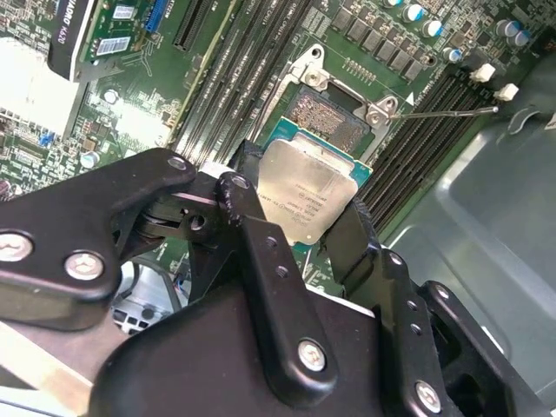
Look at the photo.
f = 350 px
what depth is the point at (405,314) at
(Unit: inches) 3.6 inches
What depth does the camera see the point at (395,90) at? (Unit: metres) 0.213 metres
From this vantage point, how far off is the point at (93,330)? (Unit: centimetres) 6.2 centimetres
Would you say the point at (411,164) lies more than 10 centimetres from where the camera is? yep
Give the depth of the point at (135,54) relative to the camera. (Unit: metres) 0.198 metres
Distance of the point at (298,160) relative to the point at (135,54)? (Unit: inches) 5.0 inches
